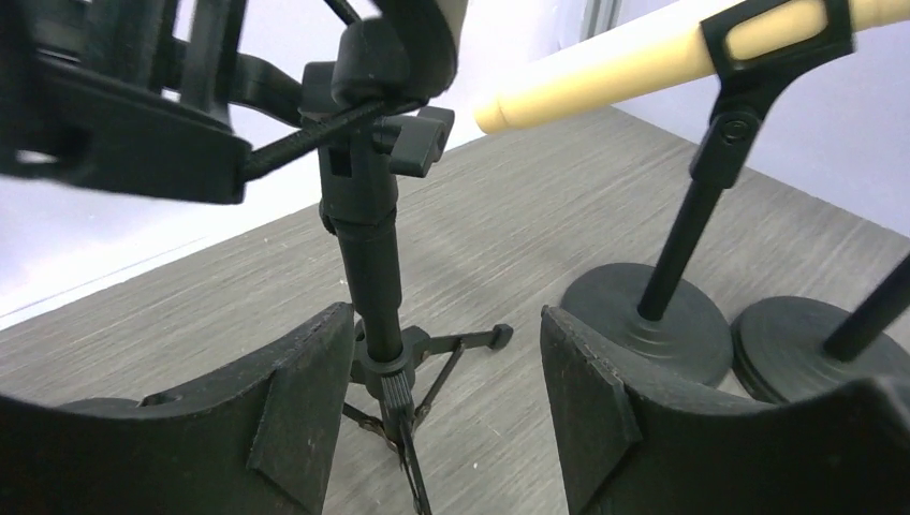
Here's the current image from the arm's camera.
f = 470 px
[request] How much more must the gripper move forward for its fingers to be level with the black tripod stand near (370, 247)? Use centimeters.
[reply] Something like 1.5 centimeters.
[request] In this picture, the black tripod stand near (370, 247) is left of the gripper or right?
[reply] For the black tripod stand near (370, 247), it's left.
